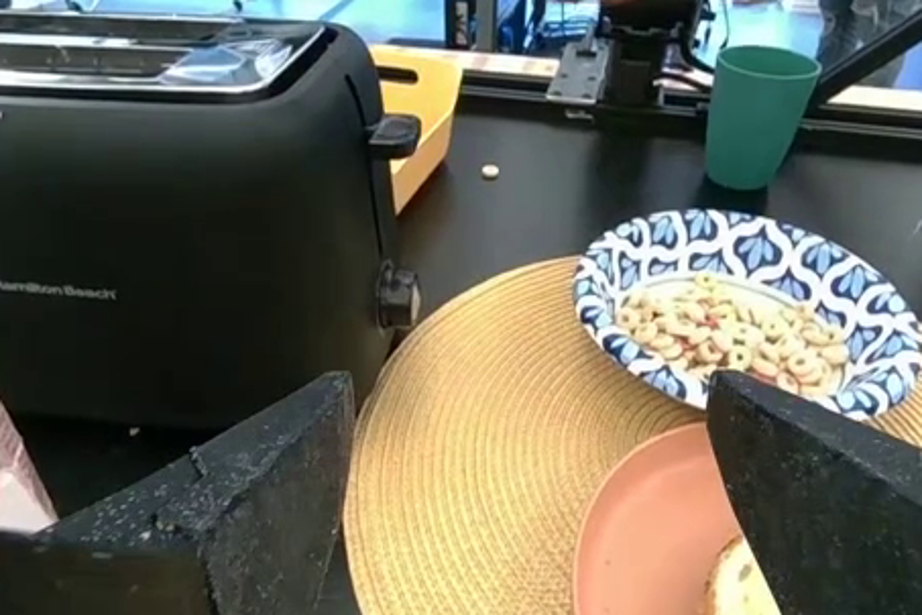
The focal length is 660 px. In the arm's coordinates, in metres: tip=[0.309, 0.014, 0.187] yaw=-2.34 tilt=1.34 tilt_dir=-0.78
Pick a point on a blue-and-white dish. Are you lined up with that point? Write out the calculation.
Blue-and-white dish: at (662, 247)
Going straight down, the gripper lands: below the image
Error right in the image ≈ 0.118 m
Error up in the image ≈ 0.295 m
Image right, in the arm's axes = (cos(yaw), sin(yaw)) = (cos(-2.34), sin(-2.34)) = (-0.696, -0.718)
Image up, in the arm's axes = (-sin(yaw), cos(yaw)) = (0.718, -0.696)
Move = error right · image right + error up · image up = 0.118 · (-0.696, -0.718) + 0.295 · (0.718, -0.696) = (0.130, -0.290) m
Goal = tip + move = (0.309, 0.014) + (0.130, -0.290) = (0.439, -0.276) m
Distance to move = √(0.130² + (-0.290)²) = 0.318 m
Lined up (within 0.02 m)? 0.318 ≥ 0.02, so no
